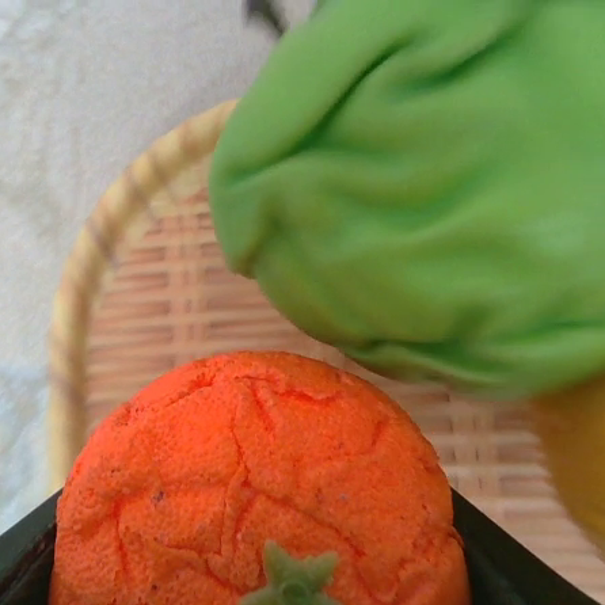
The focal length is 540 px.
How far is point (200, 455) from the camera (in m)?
0.068
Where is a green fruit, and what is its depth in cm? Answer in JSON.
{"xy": [461, 177], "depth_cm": 6.0}
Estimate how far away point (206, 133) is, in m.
0.124
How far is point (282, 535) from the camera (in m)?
0.064
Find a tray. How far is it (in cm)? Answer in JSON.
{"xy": [129, 305], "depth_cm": 13.1}
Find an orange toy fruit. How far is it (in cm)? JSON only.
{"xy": [258, 476], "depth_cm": 6.6}
